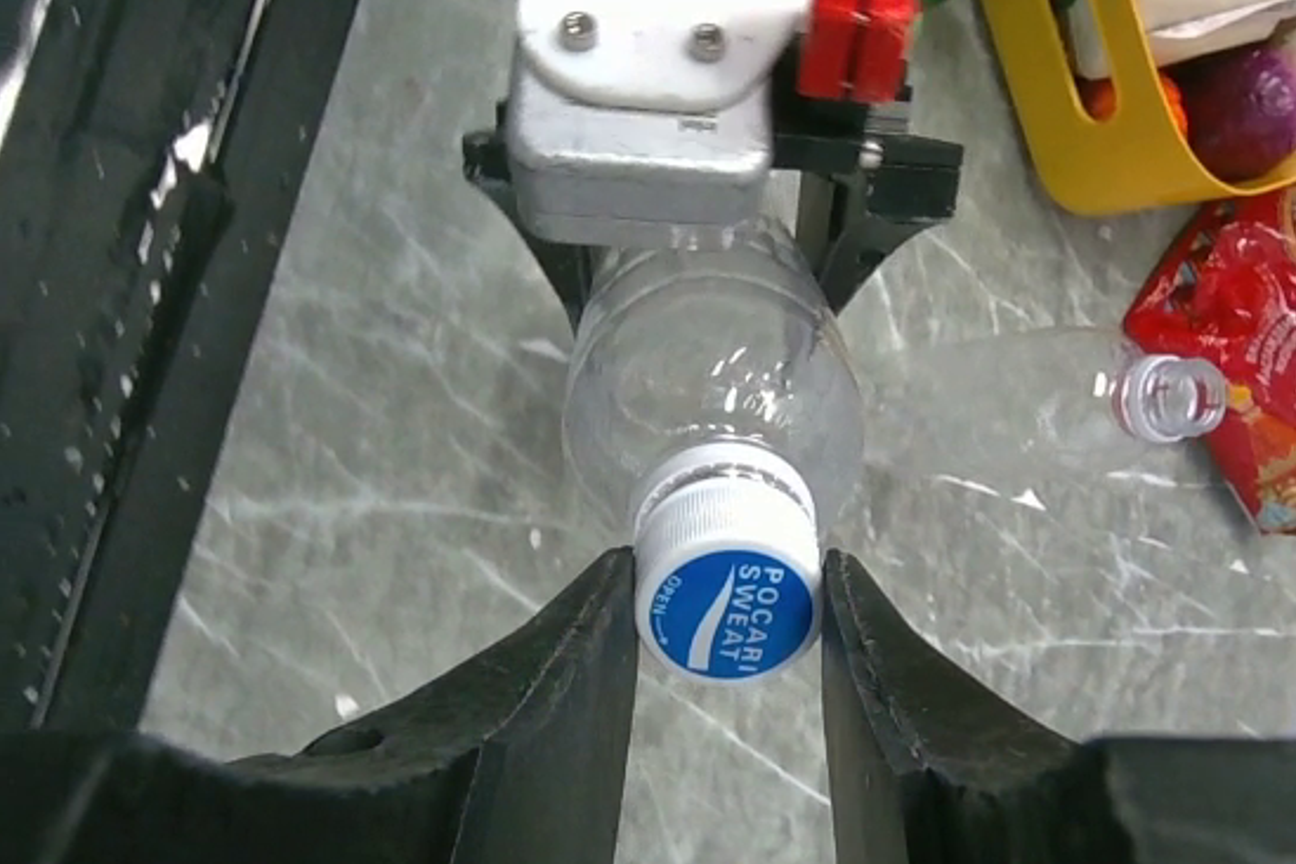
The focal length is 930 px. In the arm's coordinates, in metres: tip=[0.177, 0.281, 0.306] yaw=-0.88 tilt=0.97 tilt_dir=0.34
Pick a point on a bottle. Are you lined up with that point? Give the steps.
Bottle: at (714, 416)
Where the gripper would land, going straight down: (727, 574)
Error right in the picture ≈ 0.009 m
Error up in the picture ≈ 0.027 m
Picture right, in the arm's axes = (cos(yaw), sin(yaw)) = (cos(-0.88), sin(-0.88)) = (0.637, -0.771)
Picture up, in the arm's axes = (-sin(yaw), cos(yaw)) = (0.771, 0.637)
Move = error right · picture right + error up · picture up = 0.009 · (0.637, -0.771) + 0.027 · (0.771, 0.637) = (0.027, 0.010) m
New position = tip + move = (0.177, 0.281) + (0.027, 0.010) = (0.204, 0.291) m
Length of the move = √(0.027² + 0.010²) = 0.029 m
Lined up (within 0.02 m)? 0.029 ≥ 0.02, so no
